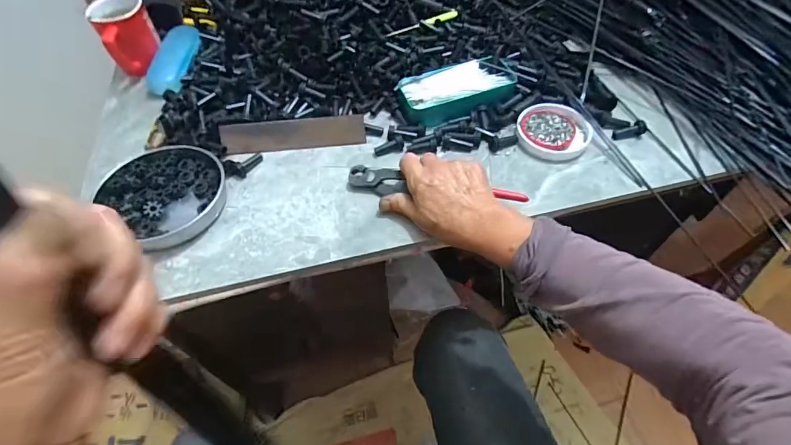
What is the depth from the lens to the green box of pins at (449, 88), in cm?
54.5
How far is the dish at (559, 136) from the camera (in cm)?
51.4
